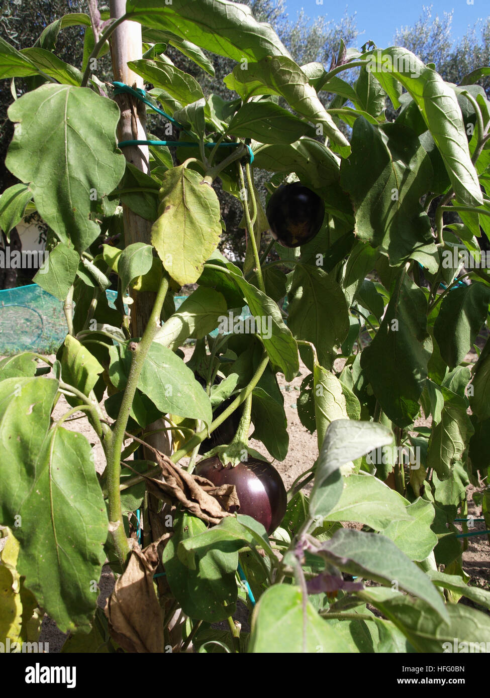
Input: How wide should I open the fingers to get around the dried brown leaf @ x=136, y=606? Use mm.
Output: 49mm.
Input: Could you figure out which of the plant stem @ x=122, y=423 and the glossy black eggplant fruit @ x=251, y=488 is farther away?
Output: The glossy black eggplant fruit.
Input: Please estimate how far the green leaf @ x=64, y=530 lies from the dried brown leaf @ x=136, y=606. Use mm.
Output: 115mm.
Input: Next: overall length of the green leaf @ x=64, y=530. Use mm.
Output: 168mm.
